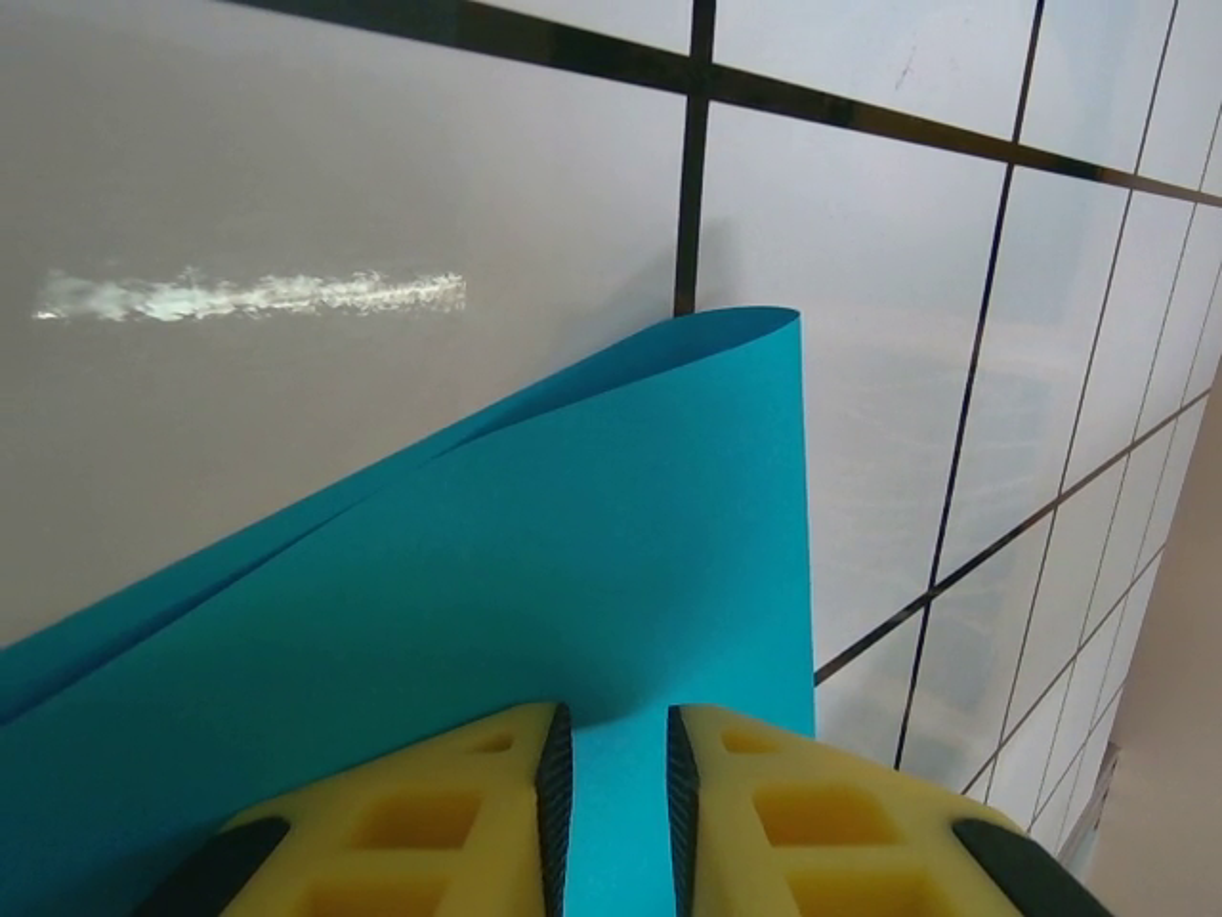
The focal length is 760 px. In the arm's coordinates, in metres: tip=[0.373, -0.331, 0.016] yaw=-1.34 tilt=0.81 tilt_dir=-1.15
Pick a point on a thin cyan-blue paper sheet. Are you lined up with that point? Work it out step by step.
Thin cyan-blue paper sheet: at (587, 545)
Where the gripper would land if lowered vertically: (607, 730)
Offset right in the picture ≈ -0.003 m
Offset up in the picture ≈ 0.026 m
Picture right, in the arm's axes = (cos(yaw), sin(yaw)) = (cos(-1.34), sin(-1.34)) = (0.229, -0.973)
Picture up, in the arm's axes = (-sin(yaw), cos(yaw)) = (0.973, 0.229)
Move = offset right · picture right + offset up · picture up = -0.003 · (0.229, -0.973) + 0.026 · (0.973, 0.229) = (0.025, 0.009) m
New position = tip + move = (0.373, -0.331) + (0.025, 0.009) = (0.398, -0.322) m
Length of the move = √(0.025² + 0.009²) = 0.027 m
Lined up (within 0.02 m)? 0.027 ≥ 0.02, so no
